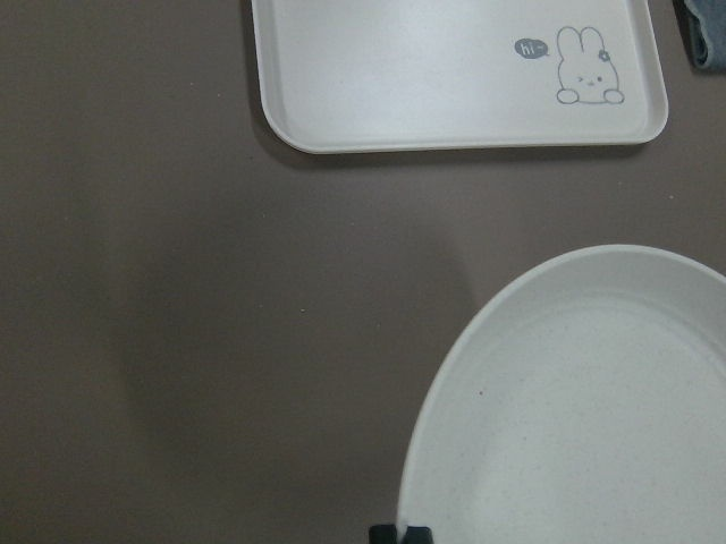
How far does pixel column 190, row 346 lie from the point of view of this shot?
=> 30 centimetres.
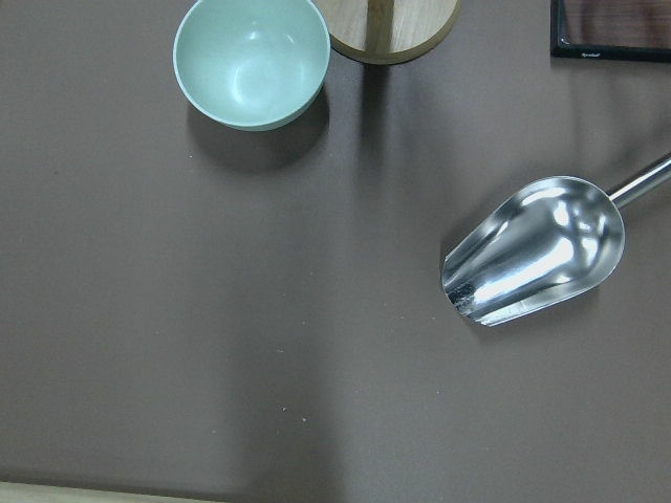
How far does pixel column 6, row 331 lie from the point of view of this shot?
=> 44 centimetres.
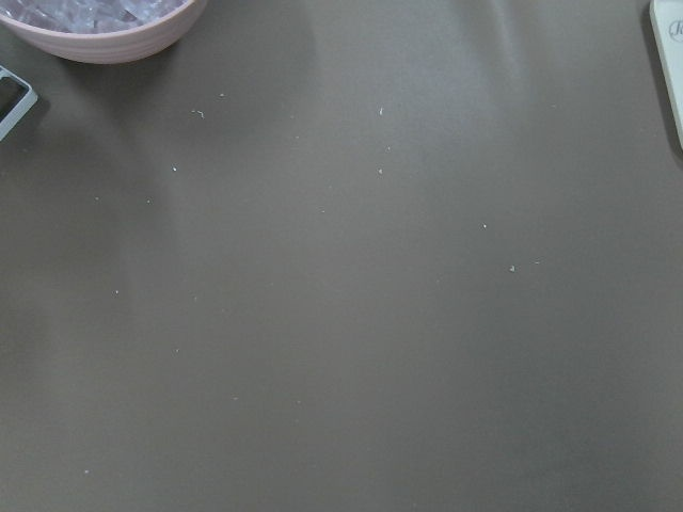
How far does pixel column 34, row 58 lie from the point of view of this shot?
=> 41 centimetres.
